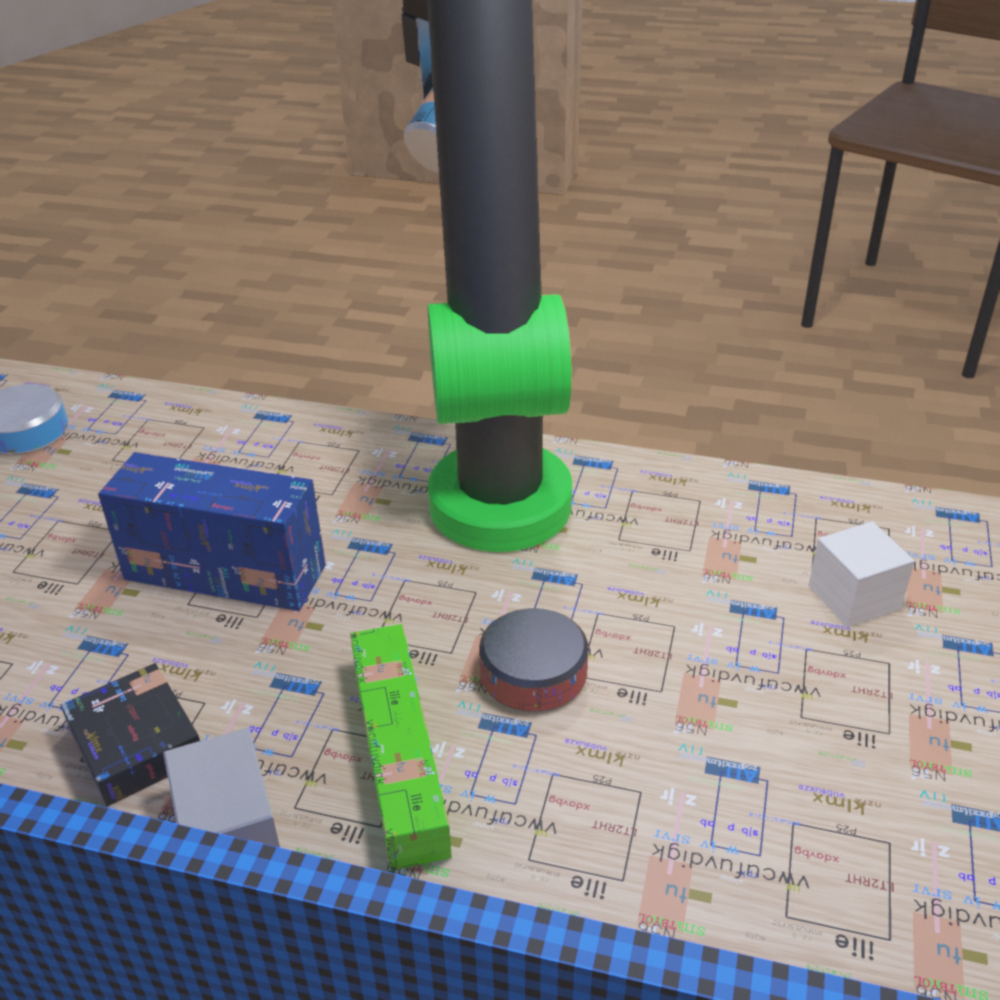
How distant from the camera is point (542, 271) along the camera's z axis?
9.484 feet

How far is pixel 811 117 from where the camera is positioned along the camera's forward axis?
3.701 meters

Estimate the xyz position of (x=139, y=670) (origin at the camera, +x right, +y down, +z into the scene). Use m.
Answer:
(-0.276, 0.131, 0.865)

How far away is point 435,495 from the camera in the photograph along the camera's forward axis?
101.8 centimetres

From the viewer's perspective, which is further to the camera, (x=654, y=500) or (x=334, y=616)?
(x=654, y=500)

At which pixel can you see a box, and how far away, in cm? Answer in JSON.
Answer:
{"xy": [128, 731], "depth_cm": 81.8}

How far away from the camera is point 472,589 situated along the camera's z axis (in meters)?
0.971

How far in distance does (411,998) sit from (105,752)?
420mm

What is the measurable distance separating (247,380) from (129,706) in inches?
68.85

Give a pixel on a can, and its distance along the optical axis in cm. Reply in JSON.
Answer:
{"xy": [533, 659], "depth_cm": 85.9}

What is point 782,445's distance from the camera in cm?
228.5

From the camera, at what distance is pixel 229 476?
941mm

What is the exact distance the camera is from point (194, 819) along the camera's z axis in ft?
2.429

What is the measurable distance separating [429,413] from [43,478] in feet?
4.379

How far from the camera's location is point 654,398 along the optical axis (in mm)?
2426

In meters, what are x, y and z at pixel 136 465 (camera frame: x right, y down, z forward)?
(-0.308, -0.029, 0.956)

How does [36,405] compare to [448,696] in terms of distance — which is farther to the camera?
[36,405]

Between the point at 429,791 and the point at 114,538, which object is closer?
the point at 429,791

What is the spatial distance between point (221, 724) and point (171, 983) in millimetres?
354
